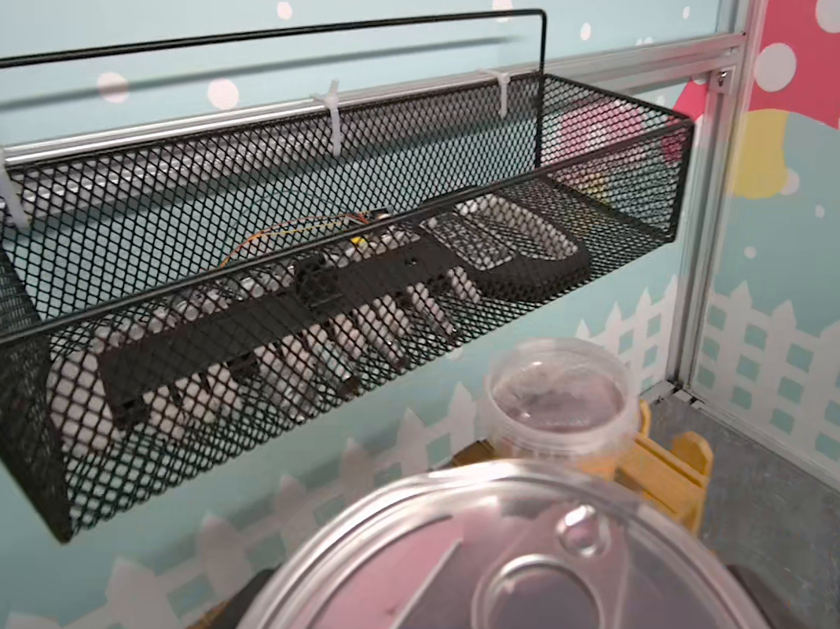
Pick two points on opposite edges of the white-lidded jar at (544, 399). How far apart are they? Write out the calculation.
True size ≈ 6.4 cm
Endpoints: (484, 387), (639, 418)
Size in pixels = √((639 − 484)² + (418 − 387)²) = 158 px
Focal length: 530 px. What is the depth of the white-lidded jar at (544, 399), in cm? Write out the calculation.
Distance = focal length × true size / size in pixels = 530 × 6.4 / 158 = 21.5 cm
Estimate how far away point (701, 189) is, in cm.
68.6
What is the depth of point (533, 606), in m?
0.077
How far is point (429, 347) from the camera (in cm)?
27.3
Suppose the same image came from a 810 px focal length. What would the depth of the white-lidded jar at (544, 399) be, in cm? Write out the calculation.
Distance = focal length × true size / size in pixels = 810 × 6.4 / 158 = 32.8 cm
